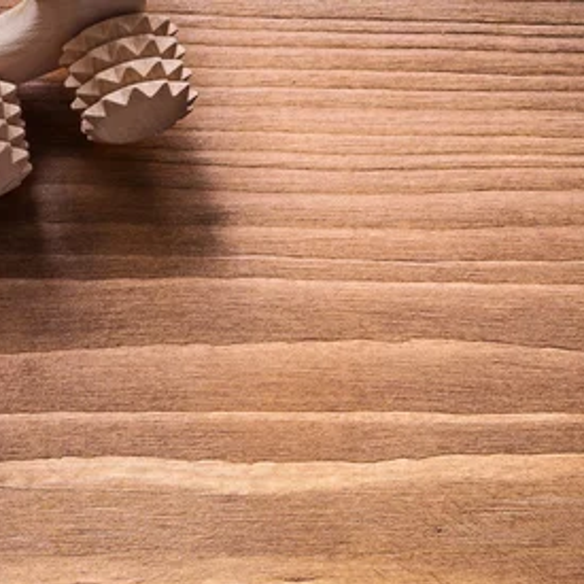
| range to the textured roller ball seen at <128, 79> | 65.7 cm |
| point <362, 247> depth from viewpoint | 68.4 cm |
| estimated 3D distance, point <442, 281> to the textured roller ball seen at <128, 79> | 11.7 cm |
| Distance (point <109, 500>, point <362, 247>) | 11.9 cm |
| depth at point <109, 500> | 63.9 cm |
